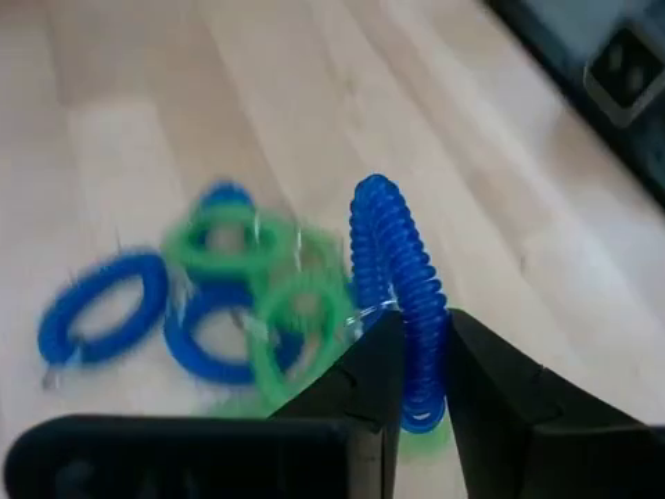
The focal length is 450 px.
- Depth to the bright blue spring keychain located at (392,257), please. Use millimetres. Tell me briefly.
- Looks like 103 mm.
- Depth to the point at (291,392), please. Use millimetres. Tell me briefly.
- Looks like 174 mm.
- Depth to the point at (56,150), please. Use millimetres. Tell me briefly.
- Looks like 248 mm.
